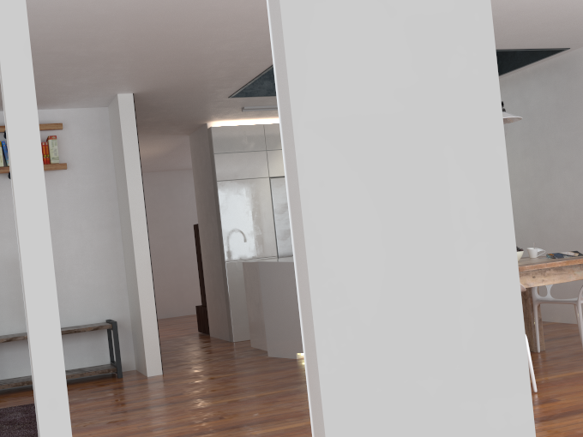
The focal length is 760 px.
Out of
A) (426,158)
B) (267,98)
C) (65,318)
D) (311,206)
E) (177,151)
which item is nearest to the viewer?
(311,206)

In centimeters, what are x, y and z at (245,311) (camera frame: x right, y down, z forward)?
(-52, 105, 854)

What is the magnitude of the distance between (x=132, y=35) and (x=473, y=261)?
3201mm

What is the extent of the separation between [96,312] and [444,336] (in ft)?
16.4

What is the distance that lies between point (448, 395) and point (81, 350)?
198 inches

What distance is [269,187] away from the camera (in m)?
8.77

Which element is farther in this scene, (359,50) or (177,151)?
(177,151)

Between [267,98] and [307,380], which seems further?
[267,98]

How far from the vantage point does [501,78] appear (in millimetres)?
8074

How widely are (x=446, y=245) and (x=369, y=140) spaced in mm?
443

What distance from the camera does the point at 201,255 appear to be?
9.57 m

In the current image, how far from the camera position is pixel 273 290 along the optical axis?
6.98 m

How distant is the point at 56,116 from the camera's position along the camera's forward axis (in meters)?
6.96

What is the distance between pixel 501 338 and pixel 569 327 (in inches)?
192

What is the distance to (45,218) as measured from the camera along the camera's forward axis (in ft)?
6.88

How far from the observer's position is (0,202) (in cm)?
671

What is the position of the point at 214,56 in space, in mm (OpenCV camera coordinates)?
(-583, -1227, 5784)

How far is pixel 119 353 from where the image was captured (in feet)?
21.8

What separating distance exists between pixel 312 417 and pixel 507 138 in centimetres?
618

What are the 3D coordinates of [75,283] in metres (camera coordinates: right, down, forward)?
(-2.00, 0.60, 6.92)

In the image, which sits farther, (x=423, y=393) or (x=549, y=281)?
(x=549, y=281)

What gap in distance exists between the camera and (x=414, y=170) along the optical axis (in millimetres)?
2565

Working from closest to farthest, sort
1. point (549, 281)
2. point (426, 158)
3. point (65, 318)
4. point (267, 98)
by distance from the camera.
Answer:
point (426, 158)
point (549, 281)
point (65, 318)
point (267, 98)
